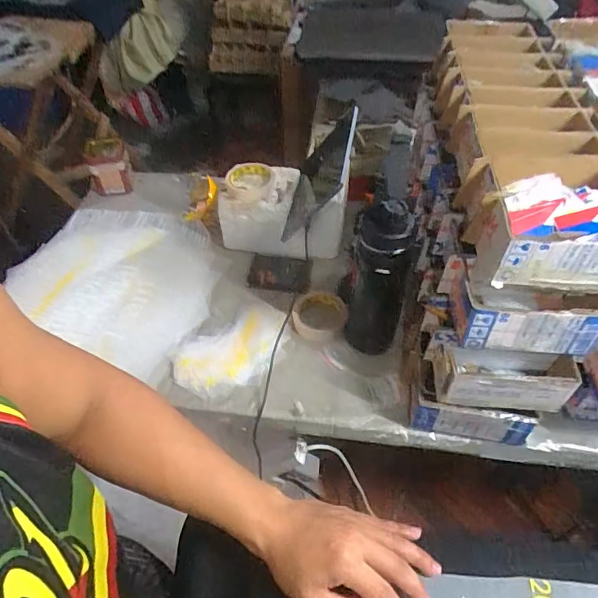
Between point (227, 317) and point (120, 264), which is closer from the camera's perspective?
point (227, 317)

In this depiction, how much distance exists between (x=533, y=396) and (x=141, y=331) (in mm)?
605

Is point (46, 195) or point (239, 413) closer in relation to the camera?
point (239, 413)

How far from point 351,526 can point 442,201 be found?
18.12 inches

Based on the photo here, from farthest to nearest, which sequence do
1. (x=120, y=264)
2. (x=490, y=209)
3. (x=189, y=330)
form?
(x=120, y=264) > (x=189, y=330) > (x=490, y=209)

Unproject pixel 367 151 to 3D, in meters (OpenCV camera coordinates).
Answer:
(0.144, -0.312, 0.986)

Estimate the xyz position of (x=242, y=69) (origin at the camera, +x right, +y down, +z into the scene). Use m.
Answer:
(-0.310, -1.254, 2.537)

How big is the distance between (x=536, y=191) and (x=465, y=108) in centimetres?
20.3

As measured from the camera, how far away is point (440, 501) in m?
0.83

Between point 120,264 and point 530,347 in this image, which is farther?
point 120,264

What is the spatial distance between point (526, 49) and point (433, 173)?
293 millimetres

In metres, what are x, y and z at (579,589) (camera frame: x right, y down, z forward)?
(0.257, 0.266, 0.427)

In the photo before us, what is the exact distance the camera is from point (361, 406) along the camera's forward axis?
70.3 centimetres

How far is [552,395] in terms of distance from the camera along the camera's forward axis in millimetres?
577

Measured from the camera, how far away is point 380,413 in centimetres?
69.6

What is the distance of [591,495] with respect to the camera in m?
0.77

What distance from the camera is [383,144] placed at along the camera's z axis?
1014mm

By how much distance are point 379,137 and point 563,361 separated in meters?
0.65

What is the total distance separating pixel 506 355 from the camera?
0.61 m

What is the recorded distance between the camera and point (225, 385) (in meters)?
0.73

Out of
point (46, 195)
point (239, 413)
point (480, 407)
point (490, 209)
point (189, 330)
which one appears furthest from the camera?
point (46, 195)

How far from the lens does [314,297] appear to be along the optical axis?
844 millimetres

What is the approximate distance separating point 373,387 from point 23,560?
57.2 cm
